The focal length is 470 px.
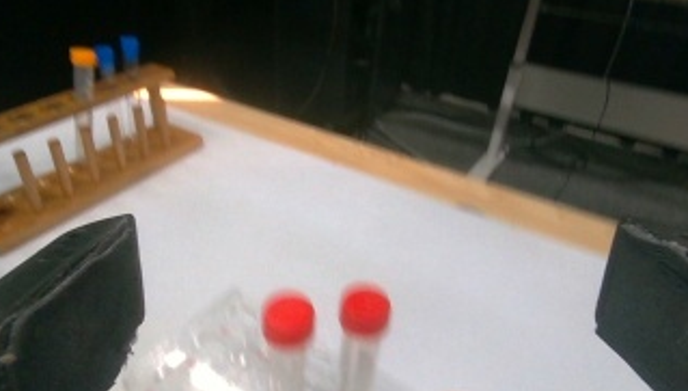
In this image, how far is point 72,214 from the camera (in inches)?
16.48

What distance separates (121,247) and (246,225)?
357mm

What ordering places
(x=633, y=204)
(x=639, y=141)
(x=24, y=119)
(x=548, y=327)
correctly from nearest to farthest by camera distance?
(x=548, y=327) → (x=24, y=119) → (x=633, y=204) → (x=639, y=141)

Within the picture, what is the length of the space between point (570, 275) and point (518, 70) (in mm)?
1379

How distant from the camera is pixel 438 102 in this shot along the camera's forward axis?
234.2cm

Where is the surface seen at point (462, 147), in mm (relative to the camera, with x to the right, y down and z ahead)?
(485, -195, 1964)

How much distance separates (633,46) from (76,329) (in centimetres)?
207.3

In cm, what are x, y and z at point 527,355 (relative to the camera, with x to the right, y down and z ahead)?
(12.8, 11.2, 33.1)

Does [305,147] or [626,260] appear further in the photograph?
[305,147]

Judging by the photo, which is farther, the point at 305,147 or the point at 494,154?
the point at 494,154

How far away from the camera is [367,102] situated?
180.3 centimetres

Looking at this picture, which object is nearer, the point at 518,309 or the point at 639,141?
the point at 518,309

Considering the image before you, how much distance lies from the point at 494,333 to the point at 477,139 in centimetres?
178.1

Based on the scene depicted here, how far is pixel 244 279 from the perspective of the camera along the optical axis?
1.220 ft

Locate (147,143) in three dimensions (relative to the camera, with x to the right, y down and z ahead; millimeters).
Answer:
(-205, -54, 480)

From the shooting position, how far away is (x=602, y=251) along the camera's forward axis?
1.522ft

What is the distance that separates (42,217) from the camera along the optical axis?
0.40 meters

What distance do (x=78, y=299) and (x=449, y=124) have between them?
2173 millimetres

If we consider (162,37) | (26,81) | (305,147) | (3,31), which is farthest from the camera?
(162,37)

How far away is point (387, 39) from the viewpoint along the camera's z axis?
1.73 m

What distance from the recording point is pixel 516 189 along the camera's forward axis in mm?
1728

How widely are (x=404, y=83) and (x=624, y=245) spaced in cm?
237.7

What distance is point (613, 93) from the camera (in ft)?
5.12
